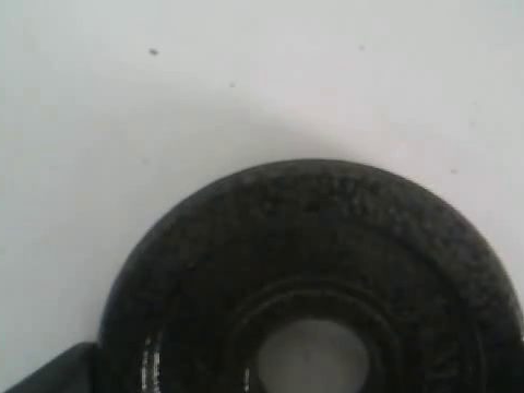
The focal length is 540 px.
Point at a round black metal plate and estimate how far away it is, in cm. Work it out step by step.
Pixel: (345, 242)
Opposite edges: (100, 342), (523, 342)
Size in pixels = 523 - 100 = 423 px
Actual size ≈ 8.2 cm
Depth = focal length · actual size / size in pixels = 540 · 8.2 / 423 = 10.5 cm
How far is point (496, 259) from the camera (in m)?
0.10
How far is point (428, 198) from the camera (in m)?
0.10
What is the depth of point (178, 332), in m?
0.10
